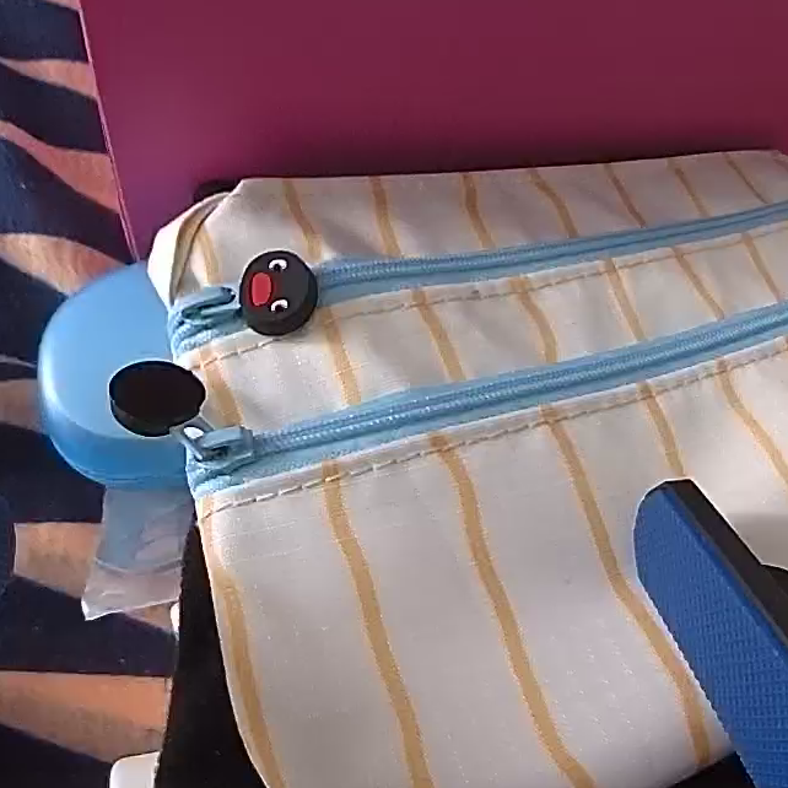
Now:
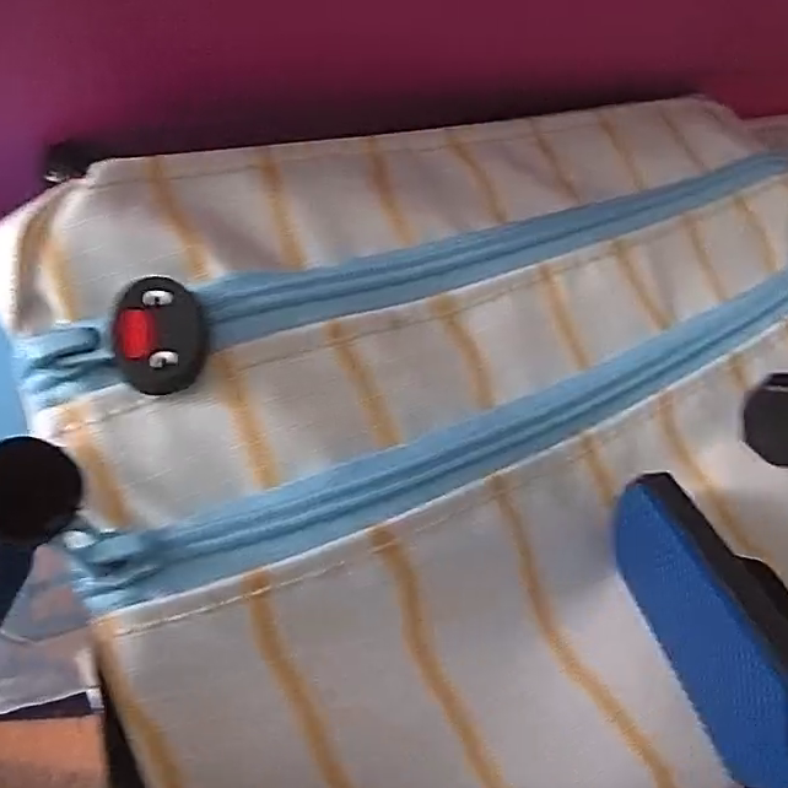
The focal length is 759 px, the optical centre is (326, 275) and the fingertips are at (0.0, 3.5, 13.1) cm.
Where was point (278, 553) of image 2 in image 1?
[351, 448]
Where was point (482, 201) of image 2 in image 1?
[557, 221]
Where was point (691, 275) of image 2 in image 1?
[749, 278]
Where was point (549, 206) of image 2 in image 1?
[616, 226]
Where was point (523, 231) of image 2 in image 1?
[592, 241]
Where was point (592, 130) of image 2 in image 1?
[662, 172]
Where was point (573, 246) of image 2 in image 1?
[637, 250]
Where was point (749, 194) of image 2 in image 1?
out of view
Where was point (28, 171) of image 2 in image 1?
[181, 200]
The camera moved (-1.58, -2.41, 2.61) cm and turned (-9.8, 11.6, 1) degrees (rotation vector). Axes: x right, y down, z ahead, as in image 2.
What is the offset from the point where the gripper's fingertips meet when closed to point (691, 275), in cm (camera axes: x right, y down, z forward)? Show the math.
Same point in image 1: (749, 278)
Lens distortion: too large to triangulate
Depth by eye ≈ 14.3 cm
Right of the camera ≈ 7.5 cm
Down from the camera ≈ 0.0 cm
From the fingertips = (right, down, depth) - fingertips = (7.5, 0.0, 14.3) - (0.0, 3.5, 13.1) = (7.5, -3.5, 1.2) cm
Is that point where the fingertips would close? no
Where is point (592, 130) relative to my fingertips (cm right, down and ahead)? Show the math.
Same point in image 1: (662, 172)
Lens distortion: too large to triangulate
Depth by eye ≈ 15.8 cm
Right of the camera ≈ 5.9 cm
Down from the camera ≈ -3.2 cm
From the fingertips = (right, down, depth) - fingertips = (5.9, -3.2, 15.8) - (0.0, 3.5, 13.1) = (5.9, -6.7, 2.7) cm
Is that point where the fingertips would close? no
